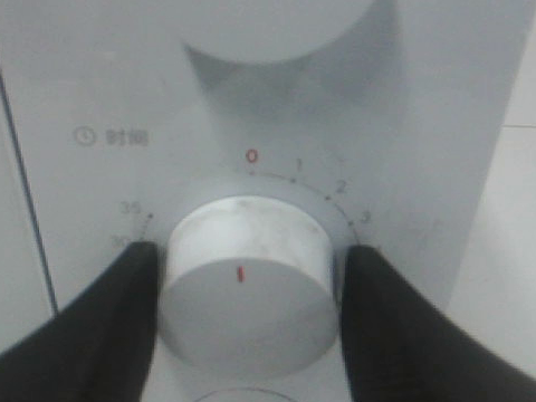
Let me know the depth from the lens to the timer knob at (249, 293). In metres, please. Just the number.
0.104
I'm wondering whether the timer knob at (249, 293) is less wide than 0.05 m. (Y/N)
Y
